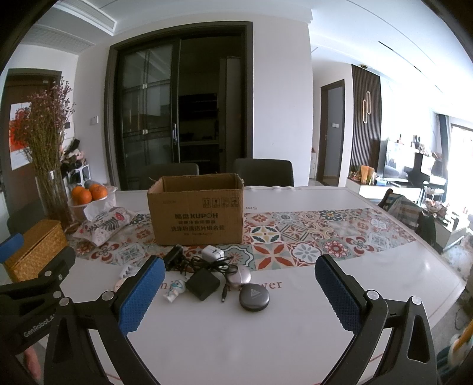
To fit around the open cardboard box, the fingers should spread 0.22 m.
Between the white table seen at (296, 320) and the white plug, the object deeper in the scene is the white plug.
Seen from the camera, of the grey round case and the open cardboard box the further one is the open cardboard box.
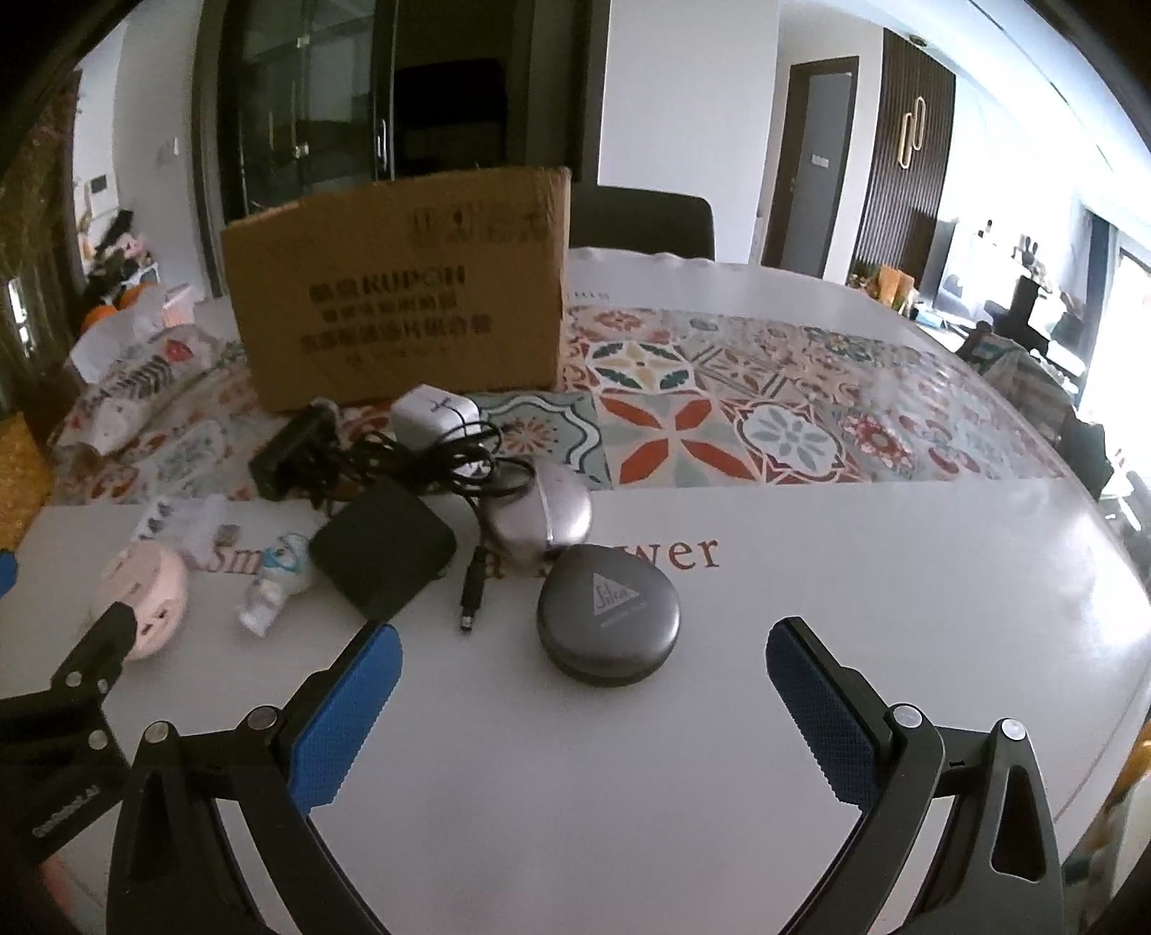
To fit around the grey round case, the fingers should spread 0.05 m.
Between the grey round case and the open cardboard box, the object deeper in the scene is the open cardboard box.
